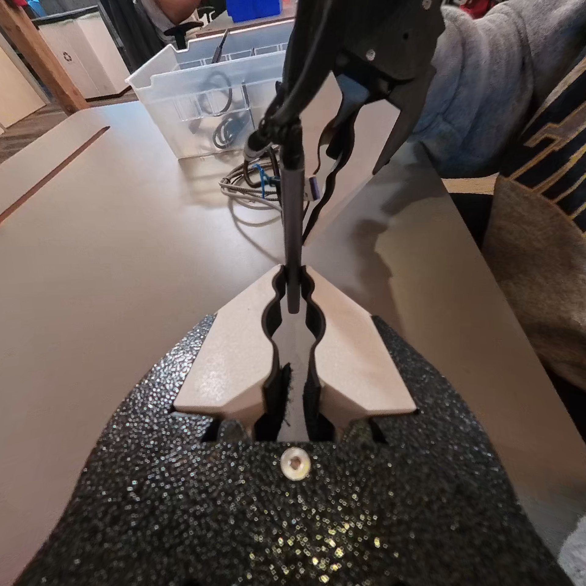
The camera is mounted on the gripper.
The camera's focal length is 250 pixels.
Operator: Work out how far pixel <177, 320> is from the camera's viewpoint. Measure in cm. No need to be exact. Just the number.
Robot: 21
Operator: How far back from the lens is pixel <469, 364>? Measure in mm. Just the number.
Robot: 157
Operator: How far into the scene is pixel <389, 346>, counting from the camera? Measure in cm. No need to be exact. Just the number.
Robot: 8
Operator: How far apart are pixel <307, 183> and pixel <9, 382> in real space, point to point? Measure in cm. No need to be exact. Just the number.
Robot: 27
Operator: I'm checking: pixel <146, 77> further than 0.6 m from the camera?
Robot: nope
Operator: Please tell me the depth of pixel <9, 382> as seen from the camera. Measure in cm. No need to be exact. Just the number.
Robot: 19
